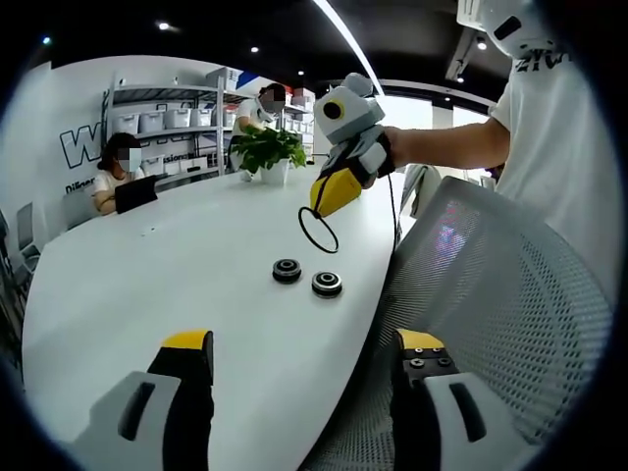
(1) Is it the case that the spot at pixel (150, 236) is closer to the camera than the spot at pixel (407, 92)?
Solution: Yes.
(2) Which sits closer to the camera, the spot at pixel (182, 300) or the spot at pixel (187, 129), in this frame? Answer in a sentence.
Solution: Of the spot at pixel (182, 300) and the spot at pixel (187, 129), nearest the camera position is the spot at pixel (182, 300).
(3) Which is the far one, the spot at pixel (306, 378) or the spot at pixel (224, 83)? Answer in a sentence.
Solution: Of the pair the spot at pixel (306, 378) and the spot at pixel (224, 83), the one farther out is the spot at pixel (224, 83).
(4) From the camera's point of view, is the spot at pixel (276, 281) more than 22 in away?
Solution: No.
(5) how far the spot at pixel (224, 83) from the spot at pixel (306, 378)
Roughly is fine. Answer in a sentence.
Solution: From the spot at pixel (224, 83) to the spot at pixel (306, 378) it is 124 in.
